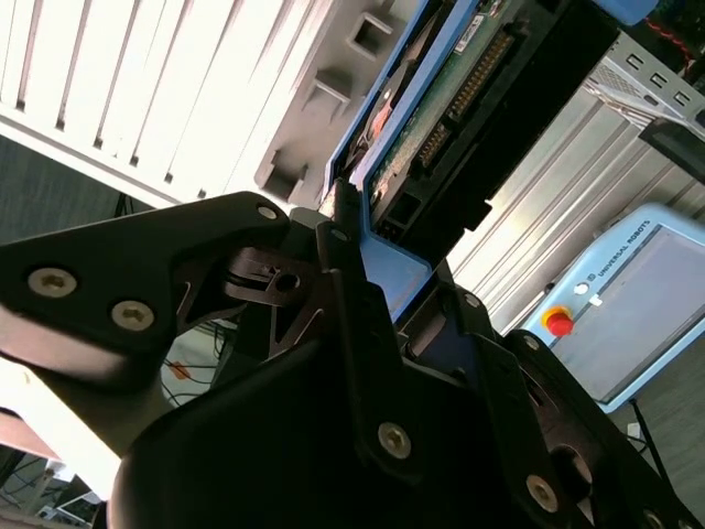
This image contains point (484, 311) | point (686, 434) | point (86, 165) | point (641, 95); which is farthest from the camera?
point (686, 434)

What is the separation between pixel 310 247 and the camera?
0.378 ft

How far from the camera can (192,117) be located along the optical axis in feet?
1.50

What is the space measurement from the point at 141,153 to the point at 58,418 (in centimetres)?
47.5

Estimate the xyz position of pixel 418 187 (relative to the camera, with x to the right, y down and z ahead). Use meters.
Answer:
(0.019, -0.021, 0.126)

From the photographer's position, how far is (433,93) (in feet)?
0.44

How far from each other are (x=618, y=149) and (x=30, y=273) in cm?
54.6

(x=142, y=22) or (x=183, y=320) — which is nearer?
(x=183, y=320)

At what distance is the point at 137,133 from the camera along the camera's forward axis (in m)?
0.47

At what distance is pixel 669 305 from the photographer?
21.70 inches

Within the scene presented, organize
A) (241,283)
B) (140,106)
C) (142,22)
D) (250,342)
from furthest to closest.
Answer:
(250,342) > (140,106) > (142,22) > (241,283)

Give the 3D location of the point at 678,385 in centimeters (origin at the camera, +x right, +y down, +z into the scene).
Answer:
(139.8, 52.8, 184.3)

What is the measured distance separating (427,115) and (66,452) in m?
0.12

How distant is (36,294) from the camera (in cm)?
6.4

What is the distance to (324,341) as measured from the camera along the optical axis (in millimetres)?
86

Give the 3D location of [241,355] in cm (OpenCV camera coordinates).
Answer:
(-31.7, 27.2, 126.5)

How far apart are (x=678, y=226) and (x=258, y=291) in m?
0.54

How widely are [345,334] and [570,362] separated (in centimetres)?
60.6

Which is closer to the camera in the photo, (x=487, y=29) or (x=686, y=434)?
(x=487, y=29)

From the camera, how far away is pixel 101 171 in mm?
486

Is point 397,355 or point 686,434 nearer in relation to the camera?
point 397,355

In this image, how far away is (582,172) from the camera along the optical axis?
487 millimetres

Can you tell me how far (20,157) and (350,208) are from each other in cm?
160.4
